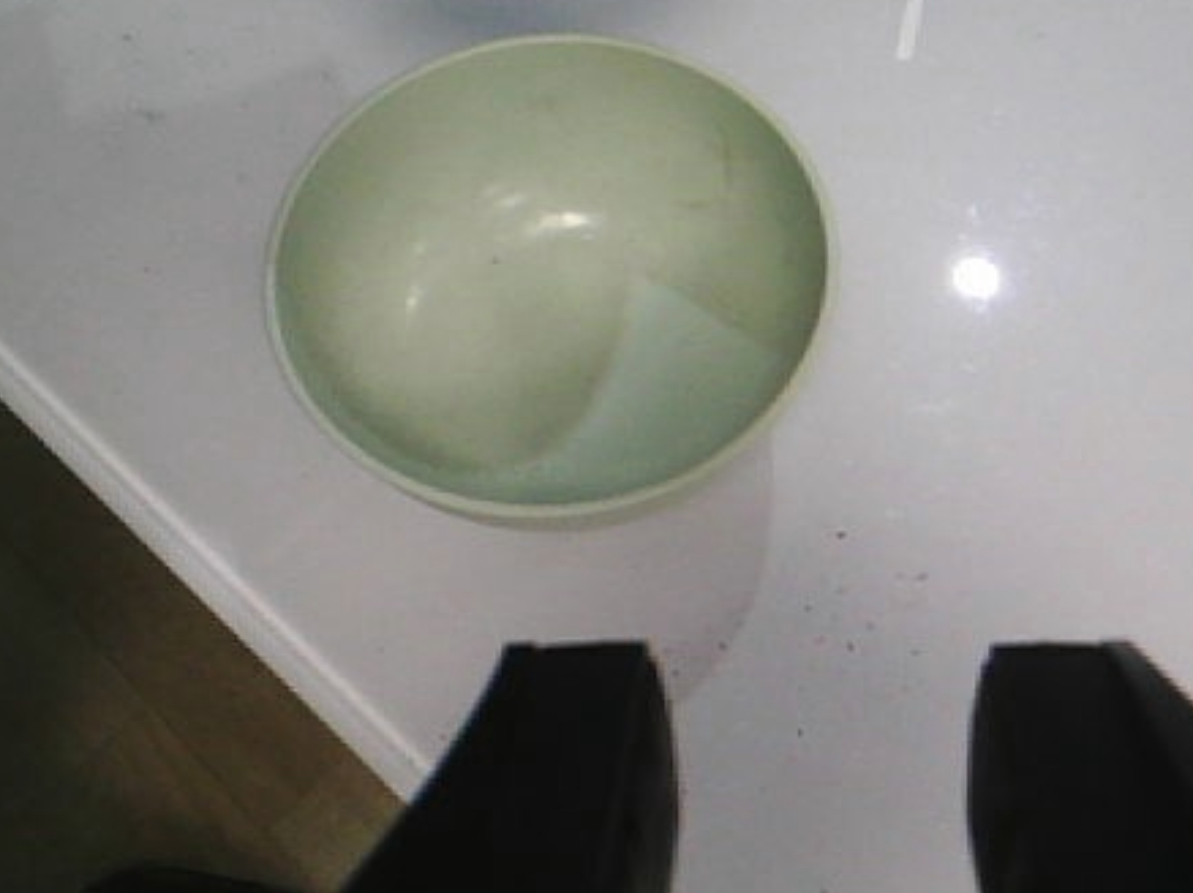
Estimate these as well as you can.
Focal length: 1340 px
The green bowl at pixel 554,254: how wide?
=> I'd say 12.8 cm.
